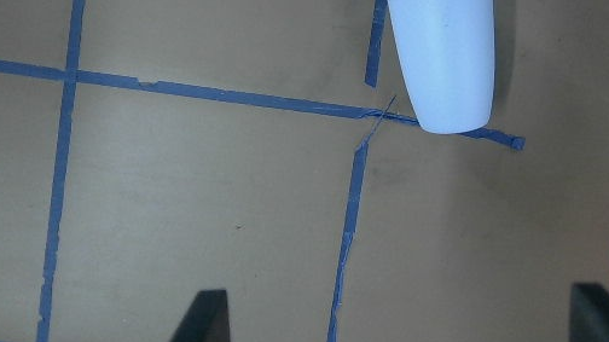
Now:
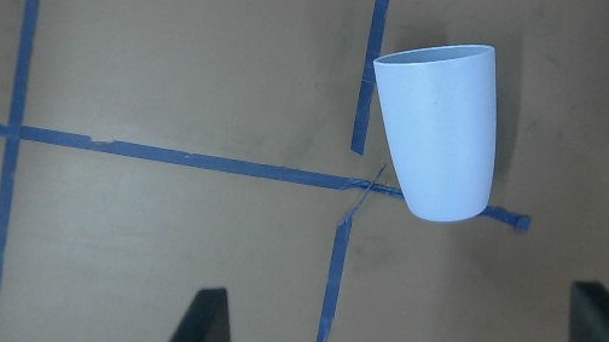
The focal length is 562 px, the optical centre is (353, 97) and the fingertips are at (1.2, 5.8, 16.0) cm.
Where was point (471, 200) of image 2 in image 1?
[476, 114]
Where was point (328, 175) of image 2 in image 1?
[345, 106]
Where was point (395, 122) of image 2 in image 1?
[408, 47]
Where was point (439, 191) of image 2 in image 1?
[448, 106]
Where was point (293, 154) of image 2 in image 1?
[314, 88]
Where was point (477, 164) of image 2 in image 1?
[482, 81]
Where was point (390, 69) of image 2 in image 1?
[403, 0]
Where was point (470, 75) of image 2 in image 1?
[473, 0]
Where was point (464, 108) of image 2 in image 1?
[466, 31]
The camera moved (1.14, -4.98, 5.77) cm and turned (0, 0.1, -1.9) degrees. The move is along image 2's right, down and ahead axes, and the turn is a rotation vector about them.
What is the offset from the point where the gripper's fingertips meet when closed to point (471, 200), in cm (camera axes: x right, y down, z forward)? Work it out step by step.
In image 1: (476, 114)
Lens distortion: small
With the camera's turn undone = (476, 114) rotated by (0, -0.1, 1.9) degrees = (474, 118)
Shift in y = 118 - 200 = -82 px
Pixels from centre = 118 - 97 = 21 px
Depth = (focal length * move down - pixels from centre * move ahead) / shift = (562 * (-4.98) - 21 * 5.77) / (-82) = (-2798.76 - 121.17) / (-82) = -2919.93 / (-82) = 35.6 cm
Right of the camera = (x - centre x) * depth / focal length = (471 - 353) * 35.6 / 562 = 7.5 cm
Down from the camera = (y - centre y) * depth / focal length = (200 - 97) * 35.6 / 562 = 6.5 cm
Offset = (right, down, depth) - fingertips = (7.5, 6.5, 35.6) - (1.2, 5.8, 16.0) = (6.3, 0.7, 19.6) cm
Would closing now pinch that exact spot? no
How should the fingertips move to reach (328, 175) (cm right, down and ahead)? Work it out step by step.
In image 1: (345, 106)
Lens distortion: small
With the camera's turn undone = (345, 106) rotated by (0, -0.1, 1.9) degrees = (344, 106)
Shift in y = 106 - 175 = -69 px
Pixels from centre = 106 - 97 = 9 px
Depth = (focal length * move down - pixels from centre * move ahead) / shift = (562 * (-4.98) - 9 * 5.77) / (-69) = (-2798.76 - 51.93) / (-69) = -2850.69 / (-69) = 41.3 cm
Right of the camera = (x - centre x) * depth / focal length = (328 - 353) * 41.3 / 562 = -1.8 cm
Down from the camera = (y - centre y) * depth / focal length = (175 - 97) * 41.3 / 562 = 5.7 cm
Offset = (right, down, depth) - fingertips = (-1.8, 5.7, 41.3) - (1.2, 5.8, 16.0) = (-3.0, -0.1, 25.3) cm
Would closing now pinch that exact spot? no
